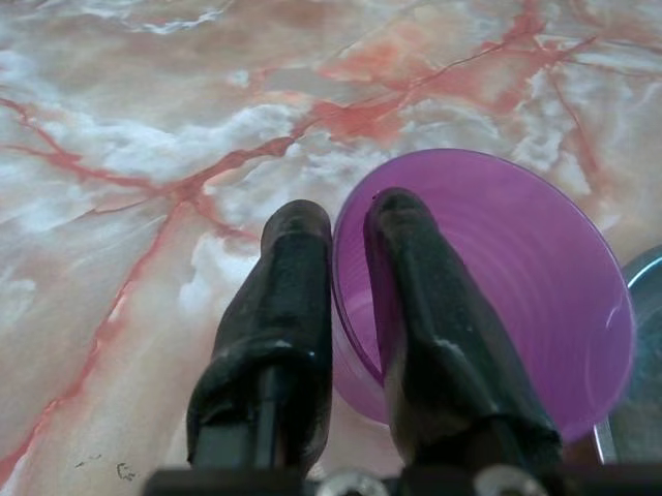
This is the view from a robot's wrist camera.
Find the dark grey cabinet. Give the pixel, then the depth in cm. This image doesn't seem to have a dark grey cabinet in it.
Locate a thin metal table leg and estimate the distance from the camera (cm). I don't see a thin metal table leg.
Where in the image can you see a purple plastic cup? (x=497, y=279)
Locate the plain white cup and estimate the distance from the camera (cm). I can't answer that: there isn't a plain white cup in the photo.
